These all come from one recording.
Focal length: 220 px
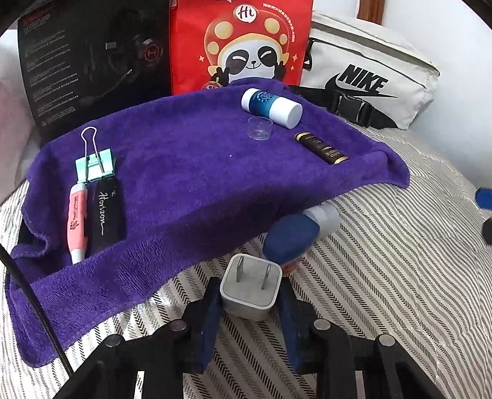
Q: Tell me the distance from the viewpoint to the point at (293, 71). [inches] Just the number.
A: 13.6
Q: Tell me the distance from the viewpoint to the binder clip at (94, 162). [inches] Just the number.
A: 6.9
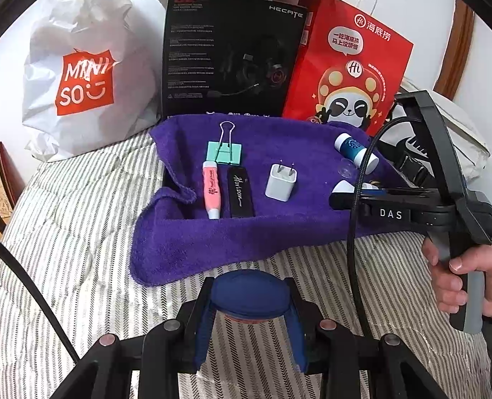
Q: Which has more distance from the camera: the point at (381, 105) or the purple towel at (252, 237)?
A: point at (381, 105)
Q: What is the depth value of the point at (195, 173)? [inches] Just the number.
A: 9.9
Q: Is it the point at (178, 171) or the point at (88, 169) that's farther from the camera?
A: point at (88, 169)
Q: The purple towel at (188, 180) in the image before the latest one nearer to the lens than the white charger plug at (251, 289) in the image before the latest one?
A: no
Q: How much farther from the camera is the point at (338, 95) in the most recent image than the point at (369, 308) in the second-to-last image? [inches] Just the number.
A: 8.8
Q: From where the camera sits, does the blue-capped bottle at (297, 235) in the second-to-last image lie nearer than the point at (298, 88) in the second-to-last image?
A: yes
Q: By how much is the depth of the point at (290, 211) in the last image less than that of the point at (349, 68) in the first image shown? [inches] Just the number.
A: 3.6
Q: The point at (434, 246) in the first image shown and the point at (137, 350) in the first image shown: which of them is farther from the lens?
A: point at (434, 246) in the first image shown
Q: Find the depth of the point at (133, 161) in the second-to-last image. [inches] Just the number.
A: 7.9
